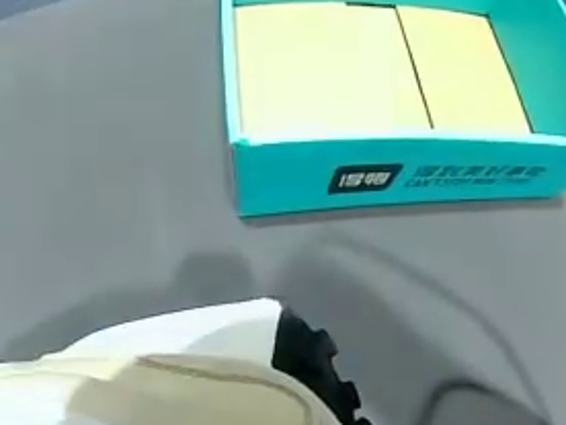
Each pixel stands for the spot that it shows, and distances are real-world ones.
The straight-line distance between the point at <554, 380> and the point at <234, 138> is 401 mm.
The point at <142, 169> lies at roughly 431 mm from the camera.
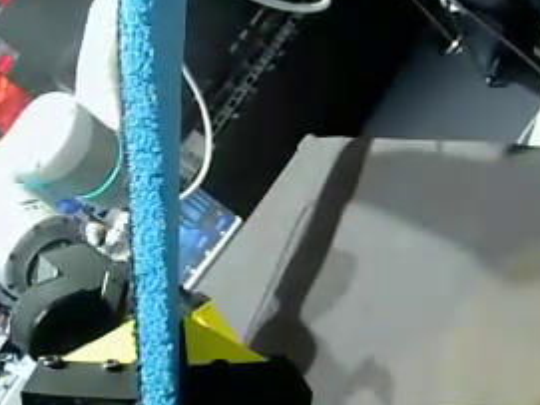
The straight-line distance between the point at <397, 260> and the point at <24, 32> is 2195 mm.
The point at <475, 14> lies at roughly 1325 mm from the camera.
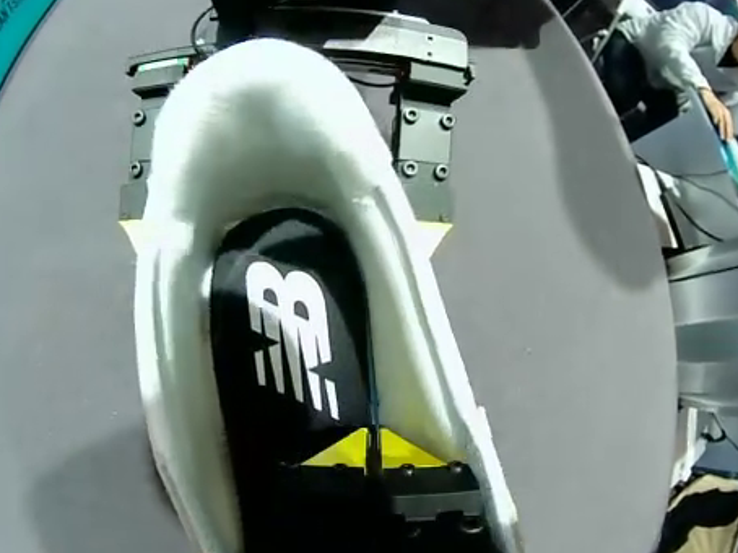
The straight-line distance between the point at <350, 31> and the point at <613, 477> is 323 mm.
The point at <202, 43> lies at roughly 98 mm from the camera.
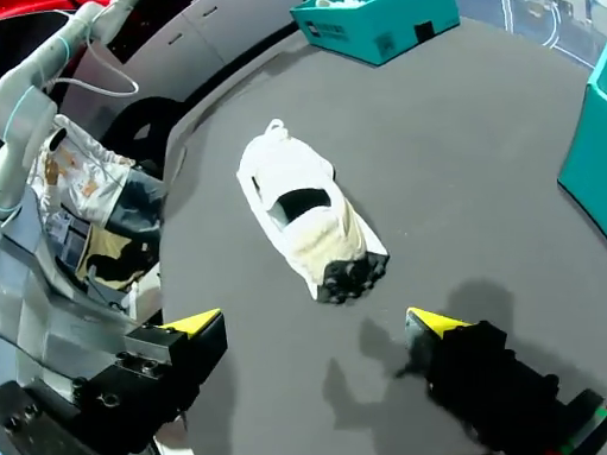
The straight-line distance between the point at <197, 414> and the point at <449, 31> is 900 mm.
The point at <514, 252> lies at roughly 187 mm from the camera.
